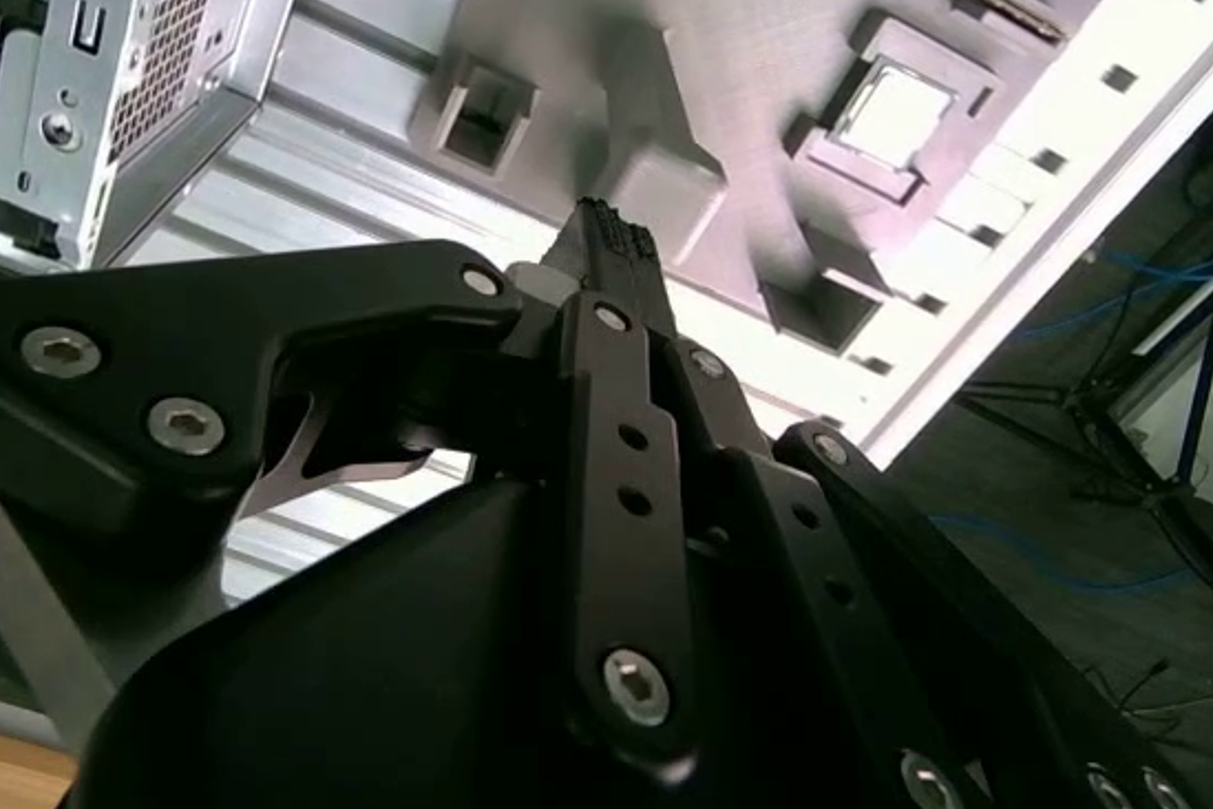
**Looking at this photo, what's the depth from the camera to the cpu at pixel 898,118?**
Seen from the camera, the cpu at pixel 898,118 lies at a depth of 0.342 m.

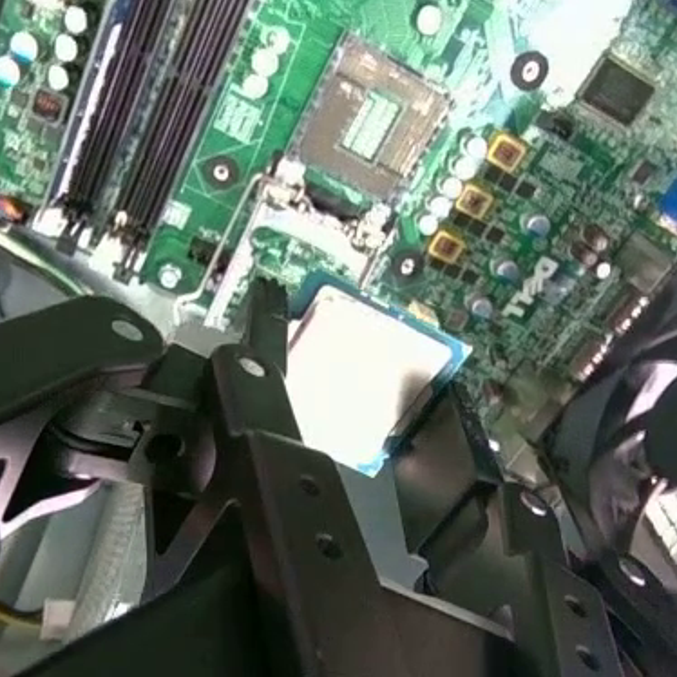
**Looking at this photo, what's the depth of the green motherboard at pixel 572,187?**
Seen from the camera, the green motherboard at pixel 572,187 lies at a depth of 0.251 m.

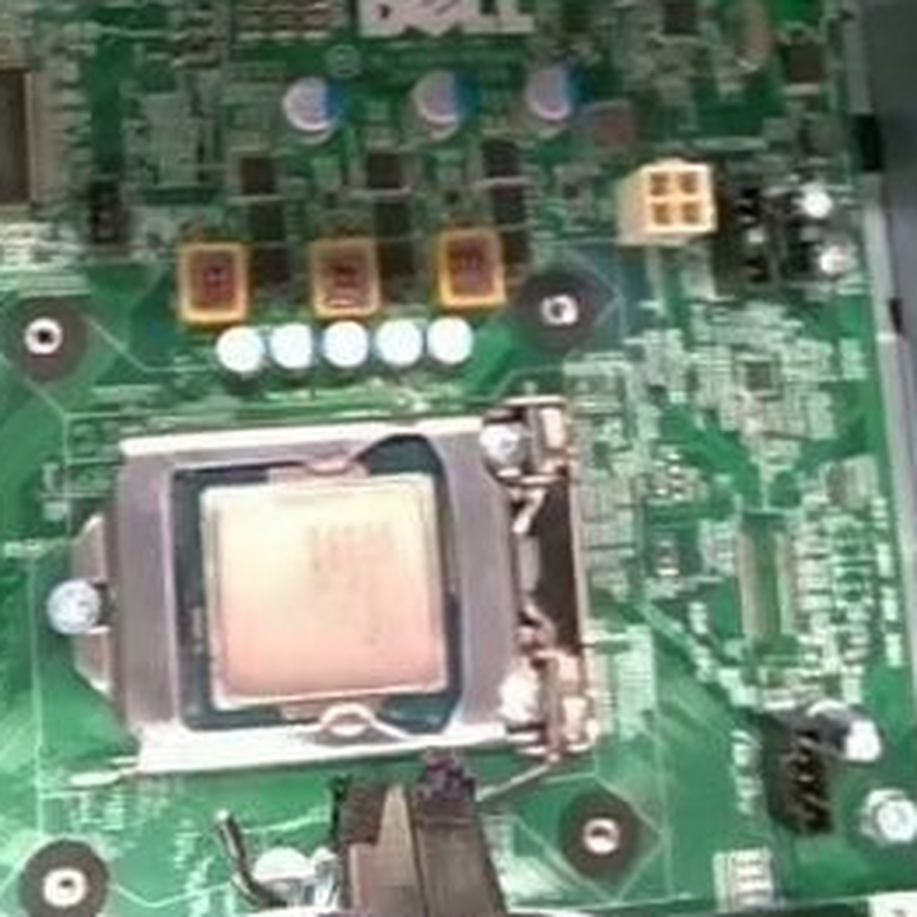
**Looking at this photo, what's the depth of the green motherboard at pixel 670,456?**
Seen from the camera, the green motherboard at pixel 670,456 lies at a depth of 0.206 m.

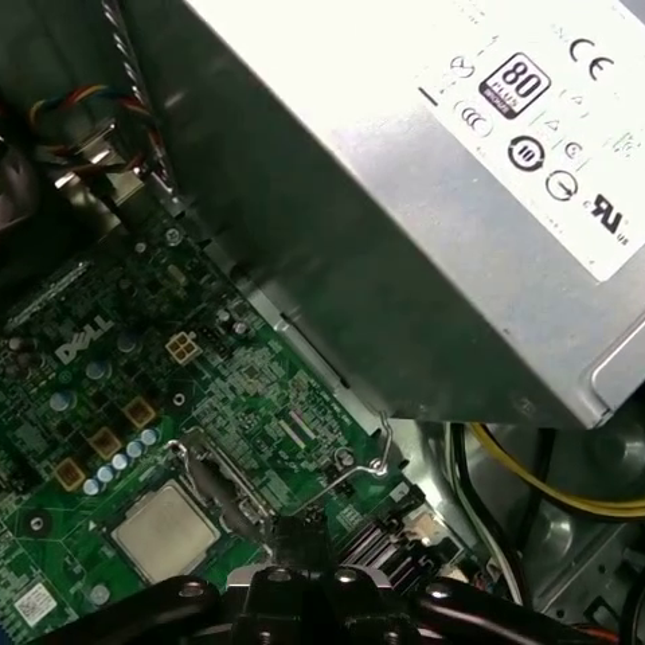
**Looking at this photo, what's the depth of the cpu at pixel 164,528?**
Seen from the camera, the cpu at pixel 164,528 lies at a depth of 0.210 m.

